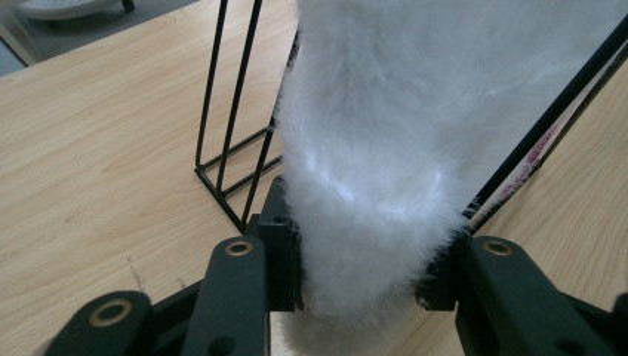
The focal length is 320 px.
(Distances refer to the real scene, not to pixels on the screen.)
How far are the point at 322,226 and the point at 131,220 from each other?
187mm

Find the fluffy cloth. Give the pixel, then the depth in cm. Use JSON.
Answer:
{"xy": [371, 149], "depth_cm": 7.2}

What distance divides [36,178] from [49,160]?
0.66 inches

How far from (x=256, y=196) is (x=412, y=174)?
16.0cm

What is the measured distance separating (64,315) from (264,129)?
171mm

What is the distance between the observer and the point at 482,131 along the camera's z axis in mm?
77

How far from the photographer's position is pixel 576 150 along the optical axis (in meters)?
0.23

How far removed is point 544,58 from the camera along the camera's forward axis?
7.1cm

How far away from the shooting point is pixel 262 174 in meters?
0.23

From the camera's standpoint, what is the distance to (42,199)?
22.7 centimetres

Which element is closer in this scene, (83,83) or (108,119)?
(108,119)

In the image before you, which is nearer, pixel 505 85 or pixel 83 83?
pixel 505 85

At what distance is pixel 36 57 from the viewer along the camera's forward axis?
3.833 feet

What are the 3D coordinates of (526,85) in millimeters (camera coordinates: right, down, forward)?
(49, -21, 73)

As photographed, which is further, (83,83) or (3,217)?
(83,83)

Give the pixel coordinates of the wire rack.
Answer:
(230, 134)

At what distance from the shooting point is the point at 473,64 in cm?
6.8

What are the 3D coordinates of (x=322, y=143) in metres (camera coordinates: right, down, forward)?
(0.002, -0.008, 0.072)

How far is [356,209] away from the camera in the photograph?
7.2 centimetres
